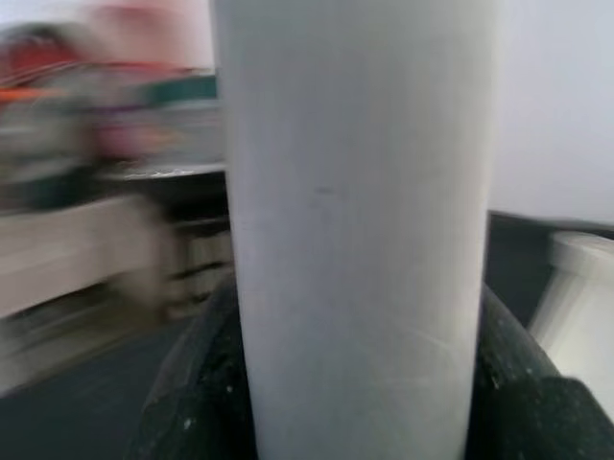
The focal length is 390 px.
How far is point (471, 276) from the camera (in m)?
0.054
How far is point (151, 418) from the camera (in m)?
0.053
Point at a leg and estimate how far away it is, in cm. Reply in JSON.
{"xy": [356, 240], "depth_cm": 5.0}
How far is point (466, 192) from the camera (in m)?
0.052
